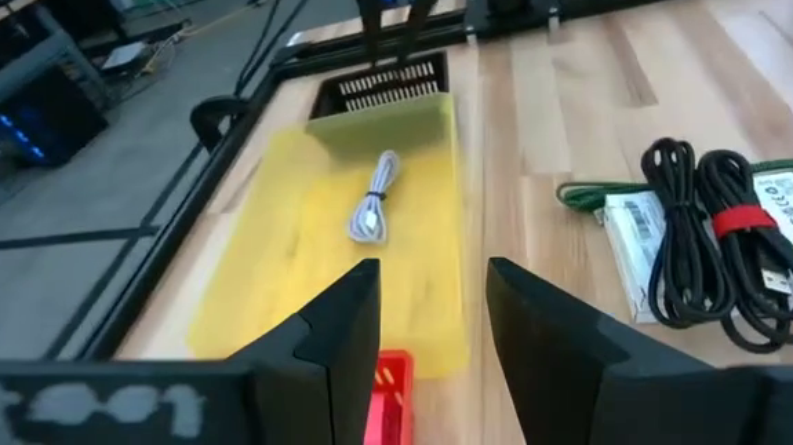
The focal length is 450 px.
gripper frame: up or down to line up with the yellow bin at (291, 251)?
down

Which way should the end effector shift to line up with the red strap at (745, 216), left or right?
right

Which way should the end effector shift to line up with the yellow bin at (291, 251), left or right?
left

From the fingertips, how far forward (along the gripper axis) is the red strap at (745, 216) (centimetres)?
13.3 cm

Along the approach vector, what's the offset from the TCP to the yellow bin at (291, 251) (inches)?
11.4 in

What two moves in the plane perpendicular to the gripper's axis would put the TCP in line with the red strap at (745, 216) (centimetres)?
right by 18.4 cm and down by 3.7 cm

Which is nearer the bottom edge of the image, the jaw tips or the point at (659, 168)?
the jaw tips

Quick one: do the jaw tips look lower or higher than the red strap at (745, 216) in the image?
lower

